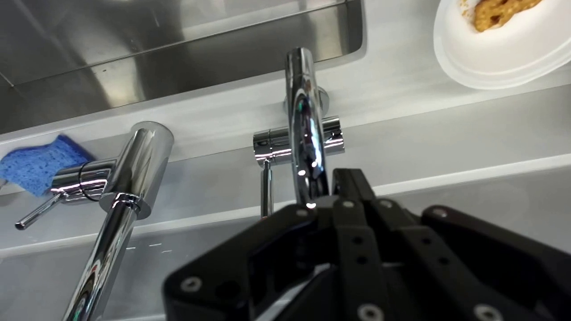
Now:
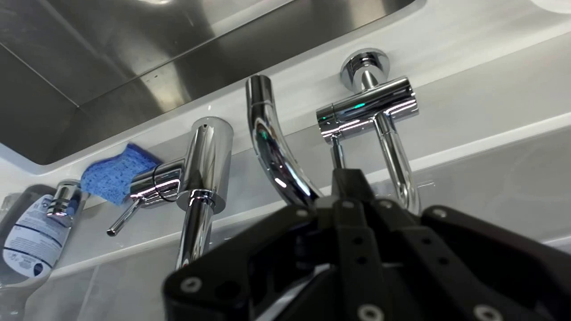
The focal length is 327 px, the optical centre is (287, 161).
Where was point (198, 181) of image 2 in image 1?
[126, 184]
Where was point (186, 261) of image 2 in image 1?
[98, 262]
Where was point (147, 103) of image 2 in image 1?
[93, 95]
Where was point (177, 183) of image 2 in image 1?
[104, 183]
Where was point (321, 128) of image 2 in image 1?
[255, 151]
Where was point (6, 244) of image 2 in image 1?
out of view
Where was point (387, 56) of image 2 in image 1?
[328, 95]
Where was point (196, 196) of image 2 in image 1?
[121, 199]
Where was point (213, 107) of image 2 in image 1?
[157, 113]
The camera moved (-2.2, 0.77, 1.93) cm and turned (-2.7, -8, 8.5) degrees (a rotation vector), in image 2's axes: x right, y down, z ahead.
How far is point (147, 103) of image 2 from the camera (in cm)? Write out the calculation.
Match in image 1: (93, 95)
Lens distortion: small
Corrected for the turn = (93, 95) rotated by (2.7, 8, -8.5) degrees = (141, 109)
Shift in x = 141 - 147 = -6 px, too small to triangulate
Estimated depth ~ 50.9 cm
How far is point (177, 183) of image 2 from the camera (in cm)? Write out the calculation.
Match in image 1: (104, 183)
Lens distortion: small
Corrected for the turn = (104, 183) rotated by (2.7, 8, -8.5) degrees = (164, 188)
Shift in x = 164 - 177 = -13 px
Pixels from centre = 164 - 287 = -123 px
Depth = (focal length * move right - pixels from centre * move ahead) / shift = (327 * (-2.2) - (-123) * 1.93) / (-13) = (-719.4 - (-237.39)) / (-13) = -482.01 / (-13) = 37.1 cm
